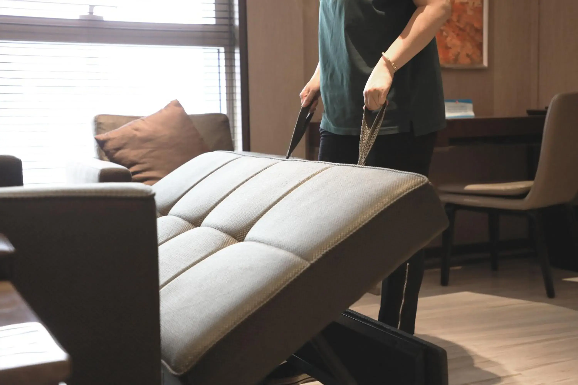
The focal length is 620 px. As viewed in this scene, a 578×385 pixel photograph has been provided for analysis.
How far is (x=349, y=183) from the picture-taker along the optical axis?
1157 mm

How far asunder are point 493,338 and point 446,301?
54 centimetres

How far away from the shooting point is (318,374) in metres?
1.44

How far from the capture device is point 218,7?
3.32m

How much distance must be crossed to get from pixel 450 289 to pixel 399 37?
70.7 inches

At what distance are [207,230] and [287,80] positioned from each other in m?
2.11

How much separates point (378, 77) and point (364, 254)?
619 millimetres

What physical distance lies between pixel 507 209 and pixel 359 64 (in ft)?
5.43

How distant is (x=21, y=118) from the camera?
9.77 ft

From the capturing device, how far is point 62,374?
0.36m

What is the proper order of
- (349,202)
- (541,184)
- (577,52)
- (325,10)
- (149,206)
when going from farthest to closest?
(577,52)
(541,184)
(325,10)
(349,202)
(149,206)

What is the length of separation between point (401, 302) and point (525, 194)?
151 cm

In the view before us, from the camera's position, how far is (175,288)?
3.71ft

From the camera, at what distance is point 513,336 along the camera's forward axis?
231 cm

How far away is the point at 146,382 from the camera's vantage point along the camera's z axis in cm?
82

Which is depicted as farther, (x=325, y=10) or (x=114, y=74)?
(x=114, y=74)

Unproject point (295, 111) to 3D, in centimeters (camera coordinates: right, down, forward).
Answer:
(3, -43, 334)

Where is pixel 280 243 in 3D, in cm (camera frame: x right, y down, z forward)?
(-2, 9, 108)

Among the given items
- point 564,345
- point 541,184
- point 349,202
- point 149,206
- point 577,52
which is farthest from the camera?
point 577,52

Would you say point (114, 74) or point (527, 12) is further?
point (527, 12)

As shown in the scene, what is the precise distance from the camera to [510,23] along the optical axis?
393cm

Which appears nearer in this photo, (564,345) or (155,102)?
(564,345)

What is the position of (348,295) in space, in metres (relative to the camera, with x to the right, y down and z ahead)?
(0.10, 0.17, 1.03)
